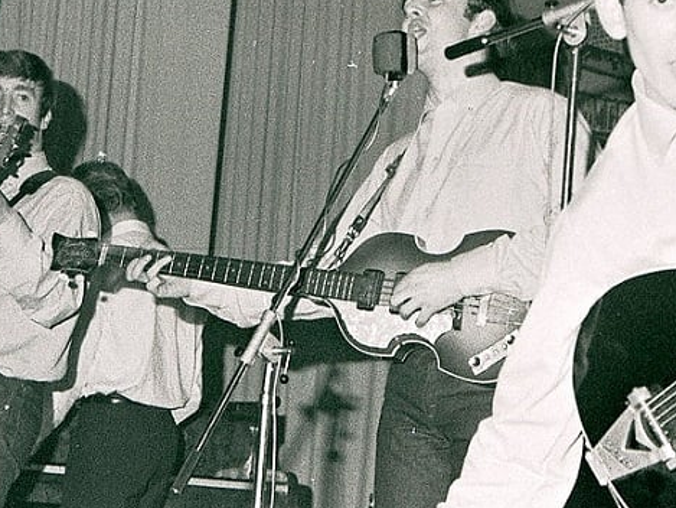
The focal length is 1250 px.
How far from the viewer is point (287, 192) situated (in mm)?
7077

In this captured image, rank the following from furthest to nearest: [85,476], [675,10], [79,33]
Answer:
[79,33], [85,476], [675,10]

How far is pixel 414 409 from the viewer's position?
341 cm

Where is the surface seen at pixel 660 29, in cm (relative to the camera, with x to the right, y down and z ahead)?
(53, -37, 201)

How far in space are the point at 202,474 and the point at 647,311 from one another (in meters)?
3.47

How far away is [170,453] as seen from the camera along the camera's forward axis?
4.54 metres

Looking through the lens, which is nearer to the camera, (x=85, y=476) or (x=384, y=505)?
(x=384, y=505)

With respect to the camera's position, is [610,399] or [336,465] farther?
[336,465]

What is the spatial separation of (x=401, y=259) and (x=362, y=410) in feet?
10.2

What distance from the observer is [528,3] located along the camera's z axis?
23.7ft

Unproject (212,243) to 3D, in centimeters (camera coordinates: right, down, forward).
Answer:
(-69, -6, 694)

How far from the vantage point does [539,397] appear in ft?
6.83

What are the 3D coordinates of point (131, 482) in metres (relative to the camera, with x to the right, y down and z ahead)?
(-0.71, 0.79, 4.40)

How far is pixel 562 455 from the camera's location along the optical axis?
83.0 inches

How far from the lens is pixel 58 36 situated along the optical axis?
645 centimetres

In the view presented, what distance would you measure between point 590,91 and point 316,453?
2.64 meters

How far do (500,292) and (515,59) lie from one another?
3.83 meters

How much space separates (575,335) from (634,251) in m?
0.18

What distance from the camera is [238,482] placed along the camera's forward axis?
4.93 metres

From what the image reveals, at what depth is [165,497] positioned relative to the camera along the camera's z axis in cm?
448

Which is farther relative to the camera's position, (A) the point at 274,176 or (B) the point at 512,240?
(A) the point at 274,176

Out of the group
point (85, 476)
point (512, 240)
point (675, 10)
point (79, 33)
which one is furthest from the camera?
point (79, 33)

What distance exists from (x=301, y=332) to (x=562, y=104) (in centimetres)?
340
